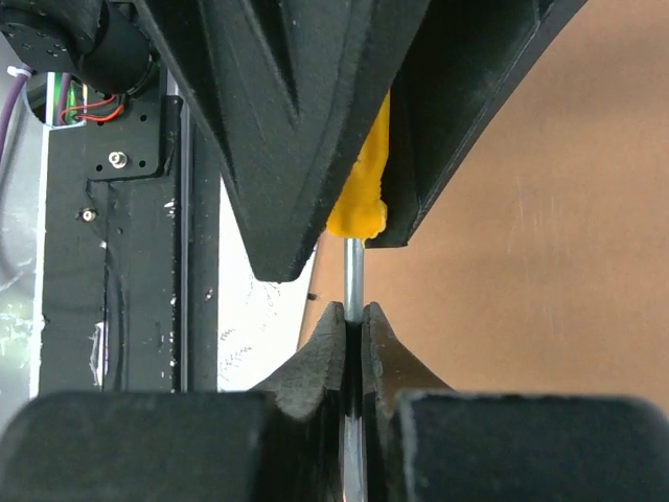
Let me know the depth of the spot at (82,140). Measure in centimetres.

40.8

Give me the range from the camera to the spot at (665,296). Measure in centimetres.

28.6

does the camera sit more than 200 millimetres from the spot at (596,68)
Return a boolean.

true

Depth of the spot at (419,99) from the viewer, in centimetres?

10.7

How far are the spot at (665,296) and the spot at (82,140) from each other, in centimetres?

47.5

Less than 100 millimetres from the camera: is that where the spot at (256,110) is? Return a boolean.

true

